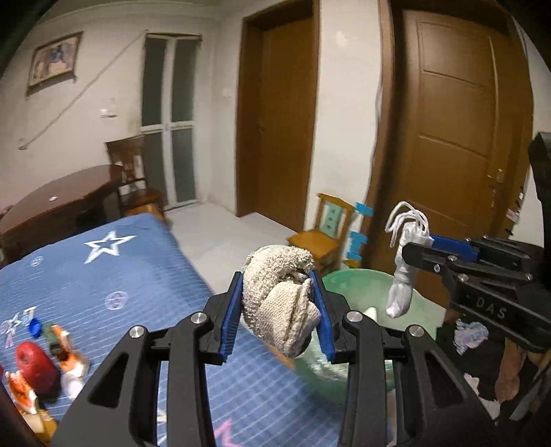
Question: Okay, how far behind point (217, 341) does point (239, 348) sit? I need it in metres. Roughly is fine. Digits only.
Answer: 0.16

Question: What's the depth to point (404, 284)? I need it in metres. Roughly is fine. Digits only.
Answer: 0.18

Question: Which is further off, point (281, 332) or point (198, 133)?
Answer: point (198, 133)

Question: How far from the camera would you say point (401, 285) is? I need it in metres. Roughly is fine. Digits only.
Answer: 0.18

